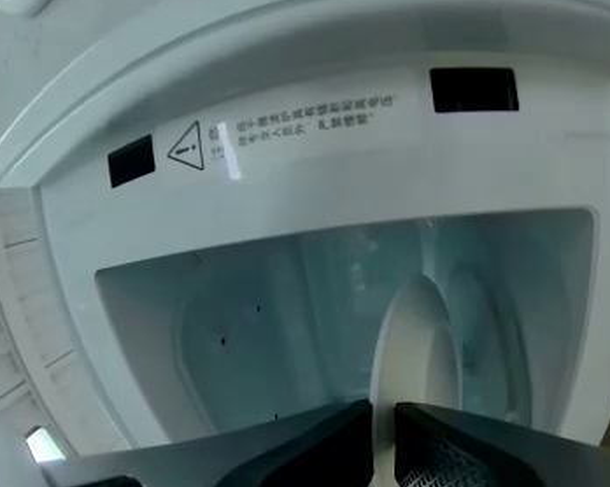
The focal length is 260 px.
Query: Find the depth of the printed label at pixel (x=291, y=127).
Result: 0.066 meters.
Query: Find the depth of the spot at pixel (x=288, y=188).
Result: 0.069 meters.
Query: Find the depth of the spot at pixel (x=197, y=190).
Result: 0.076 meters.
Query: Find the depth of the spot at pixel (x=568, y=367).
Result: 0.056 meters.
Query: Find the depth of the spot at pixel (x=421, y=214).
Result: 0.061 meters.
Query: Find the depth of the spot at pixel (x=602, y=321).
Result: 0.047 meters.
